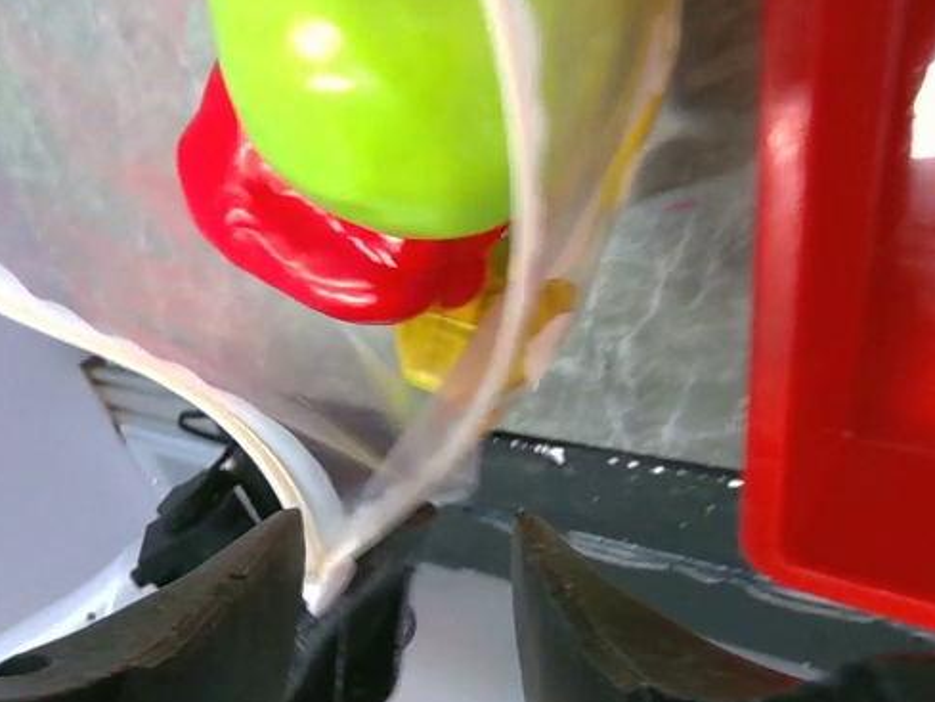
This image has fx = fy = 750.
The separation between the fingertips and the green apple measures 3.3 in.
